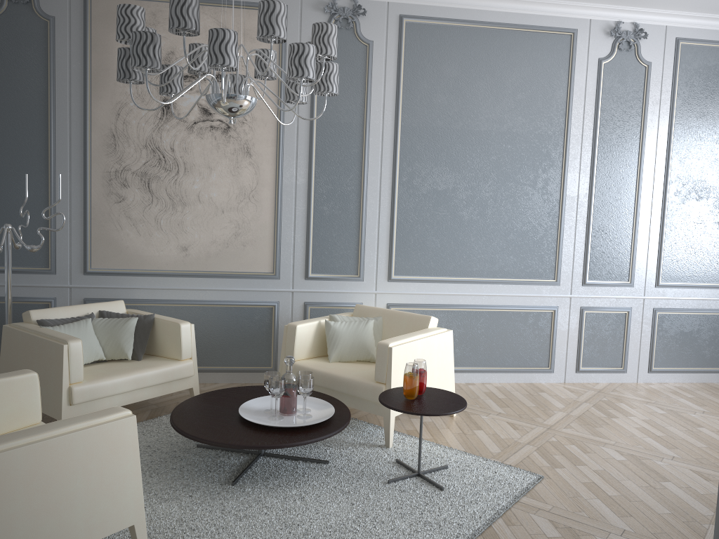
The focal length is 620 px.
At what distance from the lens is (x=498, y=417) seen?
152 inches

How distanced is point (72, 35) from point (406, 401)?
314cm

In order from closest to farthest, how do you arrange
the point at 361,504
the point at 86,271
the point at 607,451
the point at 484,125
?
the point at 361,504
the point at 607,451
the point at 86,271
the point at 484,125

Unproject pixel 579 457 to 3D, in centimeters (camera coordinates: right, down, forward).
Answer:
(116, 105, 329)

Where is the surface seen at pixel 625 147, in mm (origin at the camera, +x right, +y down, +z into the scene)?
(1952, -820, 4573)

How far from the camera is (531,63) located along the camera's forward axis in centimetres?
442

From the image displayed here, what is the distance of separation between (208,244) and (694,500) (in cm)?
315

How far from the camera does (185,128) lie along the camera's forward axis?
4143mm

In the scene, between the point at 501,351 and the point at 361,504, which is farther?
the point at 501,351

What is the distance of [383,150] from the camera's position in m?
4.33

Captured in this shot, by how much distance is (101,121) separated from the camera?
407 centimetres

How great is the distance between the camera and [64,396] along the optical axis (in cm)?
306

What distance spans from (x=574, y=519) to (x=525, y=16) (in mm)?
3321

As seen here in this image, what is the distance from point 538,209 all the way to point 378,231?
1.18 m

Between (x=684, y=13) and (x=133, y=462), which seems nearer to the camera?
(x=133, y=462)

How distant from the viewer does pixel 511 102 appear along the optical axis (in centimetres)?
443

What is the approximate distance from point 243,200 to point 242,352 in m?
1.06

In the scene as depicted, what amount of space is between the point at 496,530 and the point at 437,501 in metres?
0.30

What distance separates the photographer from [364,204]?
4.34 meters

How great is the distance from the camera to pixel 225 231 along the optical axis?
424 cm

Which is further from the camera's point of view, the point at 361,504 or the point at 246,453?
the point at 246,453

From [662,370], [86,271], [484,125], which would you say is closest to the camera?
[86,271]

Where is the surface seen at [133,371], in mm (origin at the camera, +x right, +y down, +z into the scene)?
(-1220, 611, 3365)
